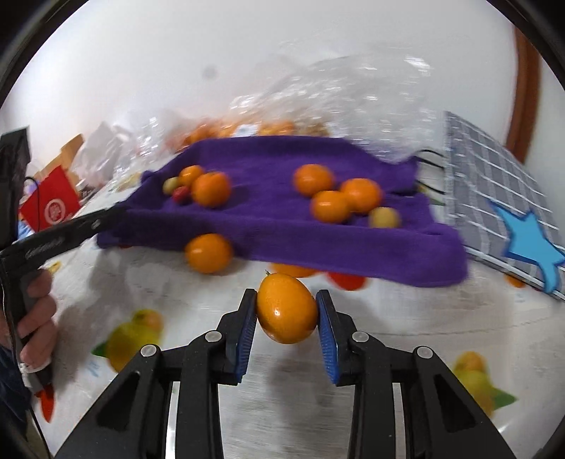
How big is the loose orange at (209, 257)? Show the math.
Physical span ≈ 3.2 cm
Opposite edges: (209, 233), (209, 274)
Apparent span = 274 − 233 = 41 px
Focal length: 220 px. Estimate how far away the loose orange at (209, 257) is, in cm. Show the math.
Distance from the camera = focal length × physical span ÷ apparent span = 220 × 3.2 ÷ 41 = 17.2 cm
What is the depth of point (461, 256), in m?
0.140
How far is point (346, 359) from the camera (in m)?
0.067
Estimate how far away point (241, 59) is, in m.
0.356
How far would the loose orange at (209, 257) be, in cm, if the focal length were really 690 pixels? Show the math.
Distance from the camera = focal length × physical span ÷ apparent span = 690 × 3.2 ÷ 41 = 53.9 cm
